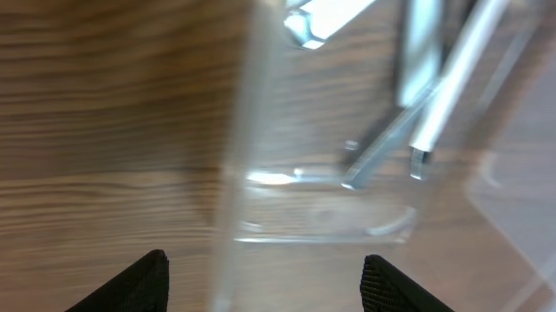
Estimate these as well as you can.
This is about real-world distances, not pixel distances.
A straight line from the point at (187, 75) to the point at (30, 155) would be 9.9 centimeters long.
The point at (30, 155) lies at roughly 17.2 centimeters from the camera.
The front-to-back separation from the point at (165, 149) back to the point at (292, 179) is 3.2 centimeters.
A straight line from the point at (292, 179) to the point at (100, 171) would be 12.0 centimeters long.
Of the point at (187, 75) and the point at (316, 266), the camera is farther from the point at (316, 266).
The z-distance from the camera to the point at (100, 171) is 18.6 centimeters.
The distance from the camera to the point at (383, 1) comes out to 16.9 centimeters.
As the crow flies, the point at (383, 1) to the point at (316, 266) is 20.7 centimeters.
